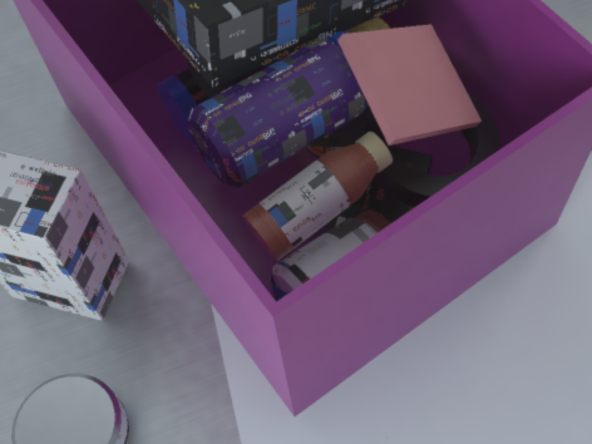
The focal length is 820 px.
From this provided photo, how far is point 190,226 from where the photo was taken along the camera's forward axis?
0.569 metres

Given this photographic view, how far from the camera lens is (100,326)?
0.728 metres

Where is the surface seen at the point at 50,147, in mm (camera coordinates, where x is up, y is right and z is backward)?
(73, -240, -822)

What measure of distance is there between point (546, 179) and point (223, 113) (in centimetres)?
25.2

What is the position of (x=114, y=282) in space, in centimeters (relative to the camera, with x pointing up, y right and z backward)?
(-5.4, -16.0, -73.5)

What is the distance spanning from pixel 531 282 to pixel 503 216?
0.125 m

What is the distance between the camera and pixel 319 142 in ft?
2.234

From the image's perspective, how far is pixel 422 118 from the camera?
59.1 cm

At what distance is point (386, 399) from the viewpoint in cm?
68.0

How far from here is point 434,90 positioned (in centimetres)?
60.9

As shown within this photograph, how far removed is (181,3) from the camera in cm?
58.6

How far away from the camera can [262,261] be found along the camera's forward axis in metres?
0.744

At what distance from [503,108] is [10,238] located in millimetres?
415

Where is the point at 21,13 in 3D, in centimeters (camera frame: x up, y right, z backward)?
(17.8, -23.3, -71.2)

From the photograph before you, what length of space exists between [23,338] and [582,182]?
0.531 m

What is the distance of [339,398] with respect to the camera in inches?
26.89
